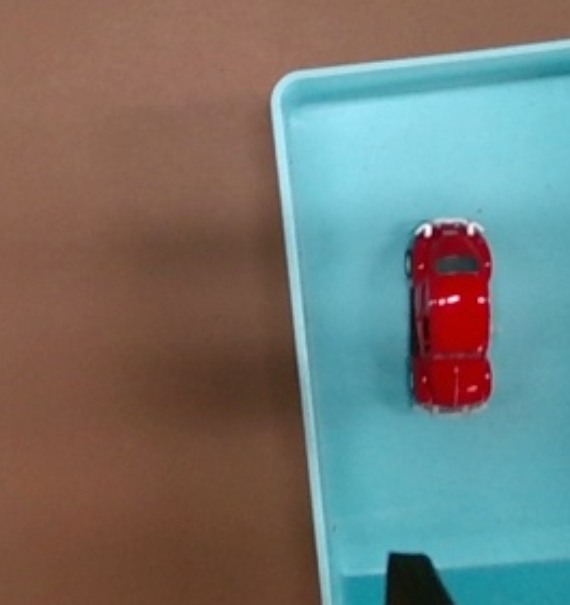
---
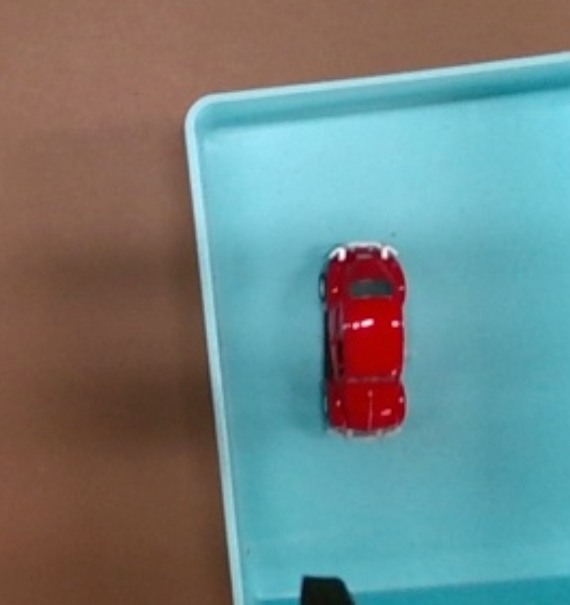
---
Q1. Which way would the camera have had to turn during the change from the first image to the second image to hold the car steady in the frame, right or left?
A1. left

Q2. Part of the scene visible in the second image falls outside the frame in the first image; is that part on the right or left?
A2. right

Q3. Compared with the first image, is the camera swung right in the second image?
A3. yes

